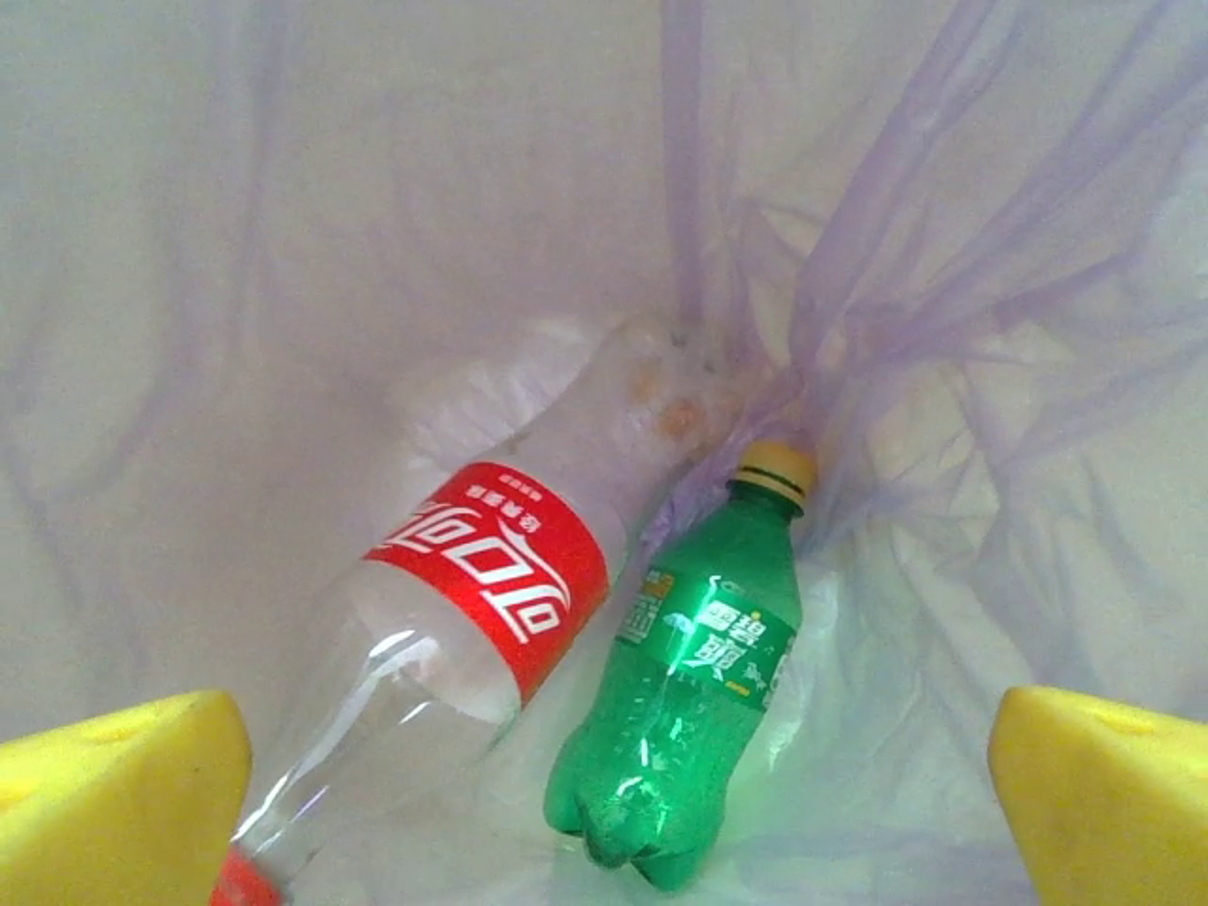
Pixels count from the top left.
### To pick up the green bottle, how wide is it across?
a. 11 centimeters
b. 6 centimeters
b

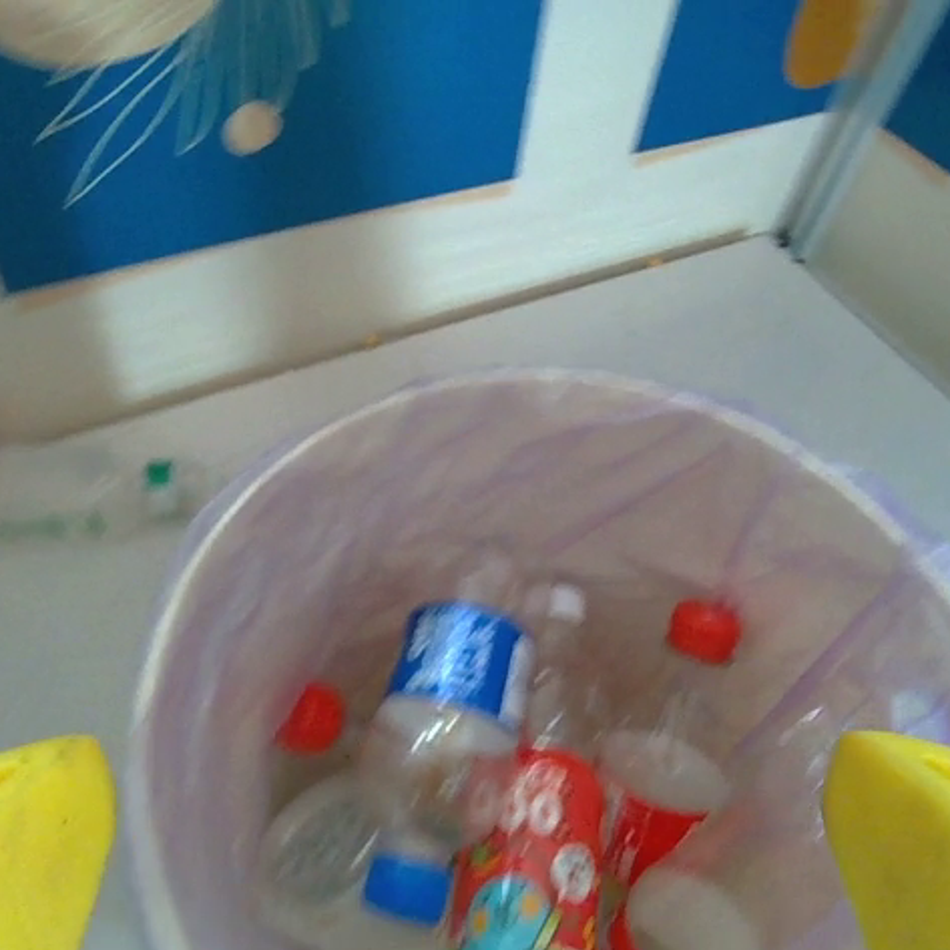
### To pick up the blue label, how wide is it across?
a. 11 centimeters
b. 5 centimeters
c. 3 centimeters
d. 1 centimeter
b

